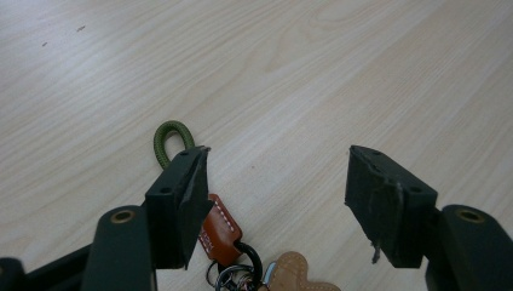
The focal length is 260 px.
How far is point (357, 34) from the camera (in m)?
0.252
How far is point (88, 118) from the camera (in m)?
0.196
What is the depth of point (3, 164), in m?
0.176
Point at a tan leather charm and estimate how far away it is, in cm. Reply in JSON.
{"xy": [222, 233], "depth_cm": 14.9}
